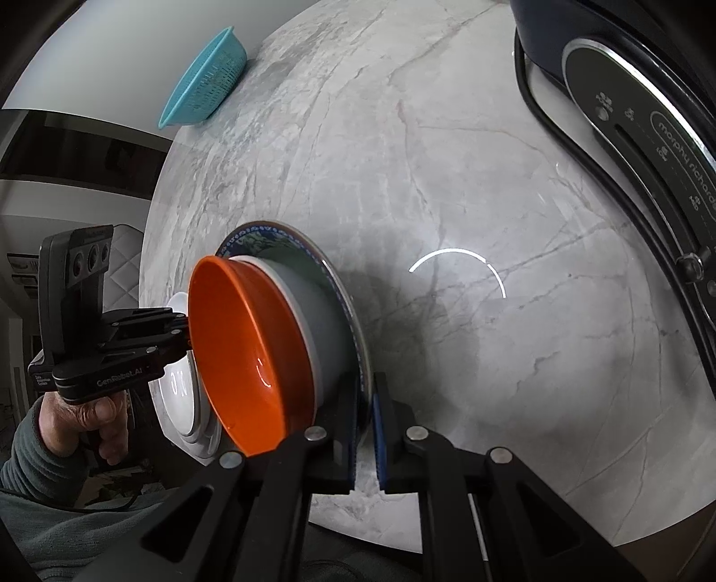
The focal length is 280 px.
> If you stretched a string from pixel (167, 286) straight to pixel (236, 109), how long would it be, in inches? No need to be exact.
Best guess: 13 in.
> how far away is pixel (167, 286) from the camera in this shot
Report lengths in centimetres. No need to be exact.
40 cm, roughly.
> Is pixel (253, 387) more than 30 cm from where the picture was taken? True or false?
False
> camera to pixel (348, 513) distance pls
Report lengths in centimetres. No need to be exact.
Close to 18 cm.
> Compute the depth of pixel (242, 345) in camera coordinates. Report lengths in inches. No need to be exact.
7 in, roughly.
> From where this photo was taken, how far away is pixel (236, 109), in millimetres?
I'd estimate 321 mm.
